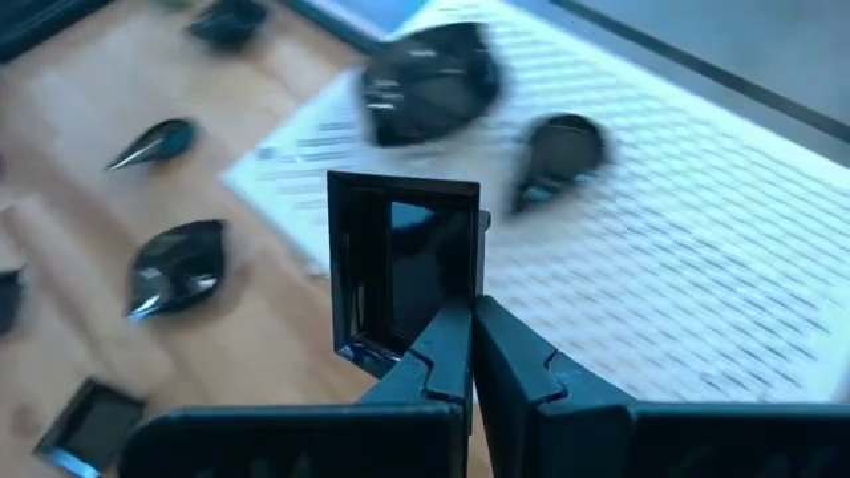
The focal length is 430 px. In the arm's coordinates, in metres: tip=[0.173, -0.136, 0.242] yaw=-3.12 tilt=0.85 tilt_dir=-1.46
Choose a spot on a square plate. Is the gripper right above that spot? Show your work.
Square plate: at (403, 271)
Going straight down, the gripper lands at: (478, 382)
Offset right in the image ≈ -0.021 m
Offset up in the image ≈ 0.016 m
Image right, in the arm's axes = (cos(yaw), sin(yaw)) = (cos(-3.12), sin(-3.12)) = (-1.000, -0.022)
Image up, in the arm's axes = (-sin(yaw), cos(yaw)) = (0.022, -1.000)
Move = offset right × image right + offset up × image up = -0.021 × (-1.000, -0.022) + 0.016 × (0.022, -1.000) = (0.021, -0.016) m
Goal = tip + move = (0.173, -0.136) + (0.021, -0.016) = (0.194, -0.152) m
Length of the move = √(0.021² + (-0.016)²) = 0.026 m
Lined up (within 0.02 m)? 0.026 ≥ 0.02, so no
